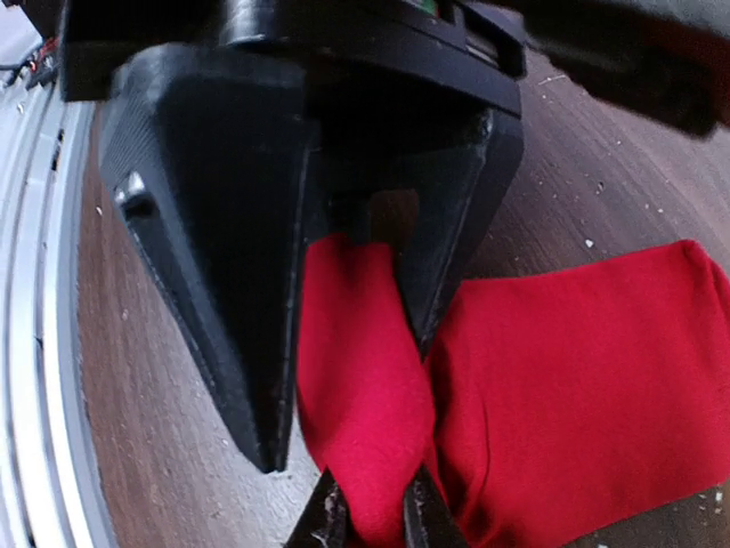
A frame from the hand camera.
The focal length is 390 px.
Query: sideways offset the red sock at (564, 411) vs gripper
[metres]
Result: Just about 0.054 m right.
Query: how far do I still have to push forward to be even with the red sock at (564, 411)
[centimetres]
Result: 1.1 cm from the fingertips.
